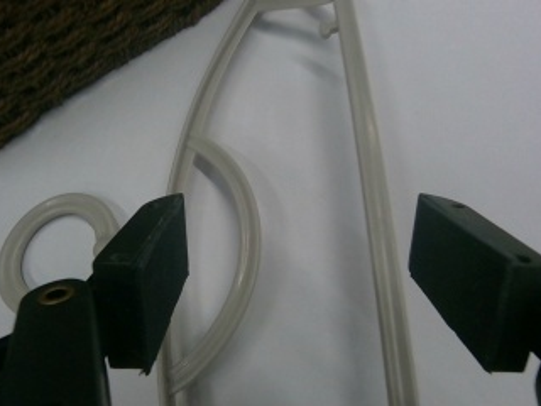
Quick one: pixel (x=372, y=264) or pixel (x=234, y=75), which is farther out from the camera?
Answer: pixel (x=234, y=75)
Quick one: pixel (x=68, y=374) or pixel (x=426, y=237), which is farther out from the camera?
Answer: pixel (x=426, y=237)
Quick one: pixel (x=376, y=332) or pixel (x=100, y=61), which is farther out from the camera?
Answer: pixel (x=100, y=61)
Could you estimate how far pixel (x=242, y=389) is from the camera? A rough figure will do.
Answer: about 157mm
